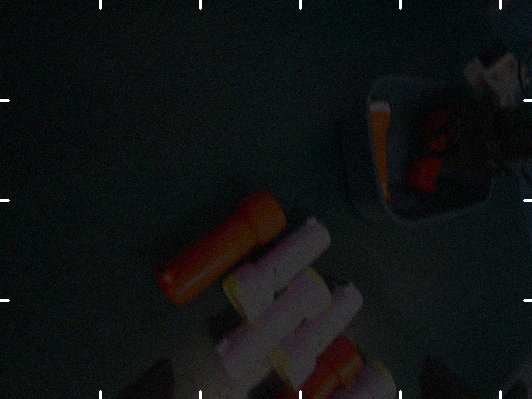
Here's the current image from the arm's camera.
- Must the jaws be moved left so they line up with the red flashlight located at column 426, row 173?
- No.
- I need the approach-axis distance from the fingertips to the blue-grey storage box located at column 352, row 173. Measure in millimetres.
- 235 millimeters.
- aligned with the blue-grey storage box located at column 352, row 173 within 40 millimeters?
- No.
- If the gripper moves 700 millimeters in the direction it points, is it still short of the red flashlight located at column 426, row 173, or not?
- No.
